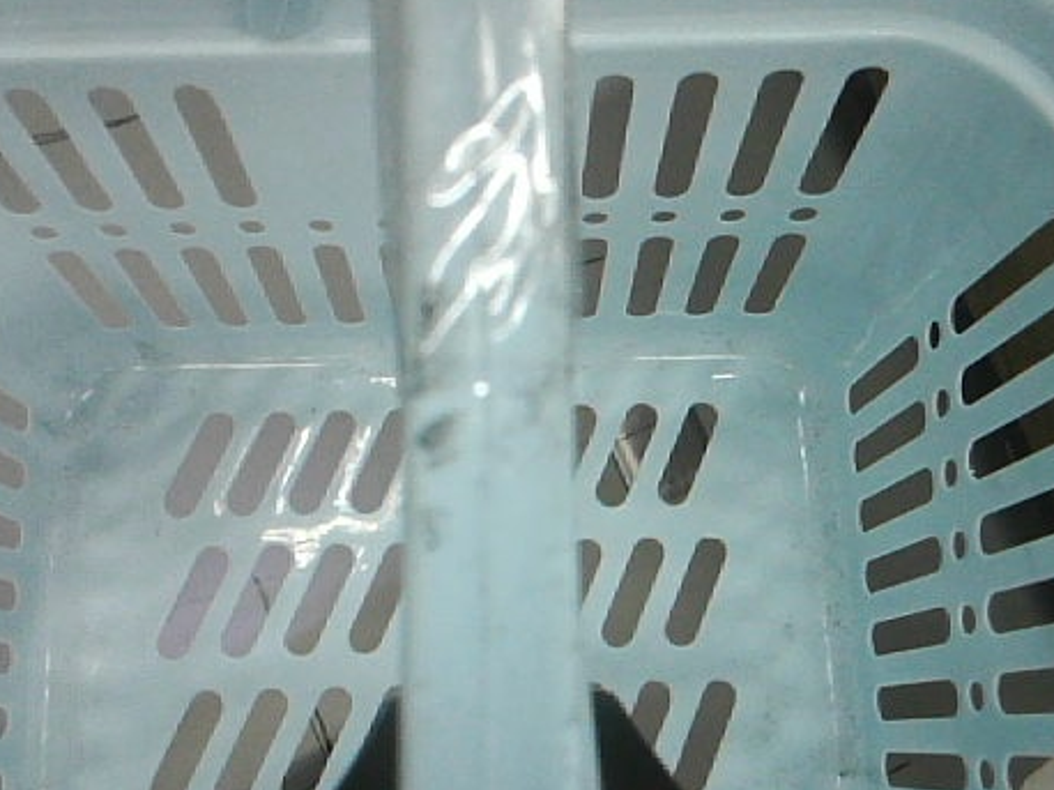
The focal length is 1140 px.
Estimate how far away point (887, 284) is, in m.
0.282
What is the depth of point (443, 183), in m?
0.090
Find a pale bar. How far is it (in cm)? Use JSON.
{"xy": [493, 678], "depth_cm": 8.4}
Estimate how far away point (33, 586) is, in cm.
32.7
